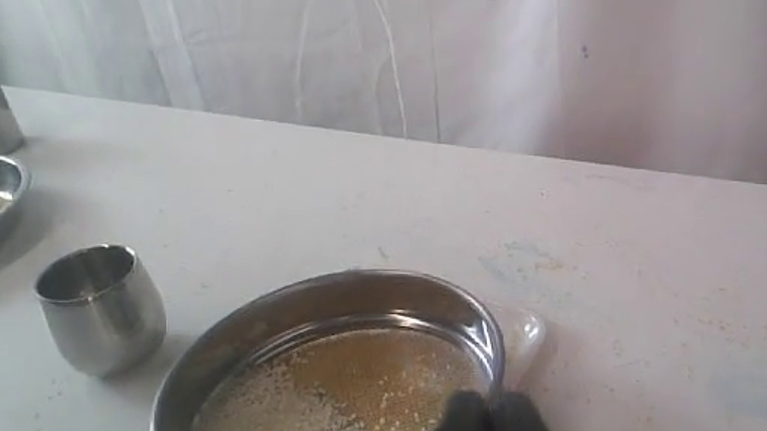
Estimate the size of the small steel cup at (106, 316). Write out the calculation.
Actual span ~ 9.0 cm
Endpoints: (74, 253), (131, 365)
Span in the image = sqrt((131 - 74)**2 + (365 - 253)**2) = 126 px
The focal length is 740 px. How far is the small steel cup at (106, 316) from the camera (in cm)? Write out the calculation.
Distance = focal length * actual span / span in the image = 740 * 9.0 / 126 = 52.9 cm
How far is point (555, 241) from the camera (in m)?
0.633
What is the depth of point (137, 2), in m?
1.006
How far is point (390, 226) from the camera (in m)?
0.671
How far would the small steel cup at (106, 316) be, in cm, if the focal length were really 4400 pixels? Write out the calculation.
Distance = focal length * actual span / span in the image = 4400 * 9.0 / 126 = 314.3 cm
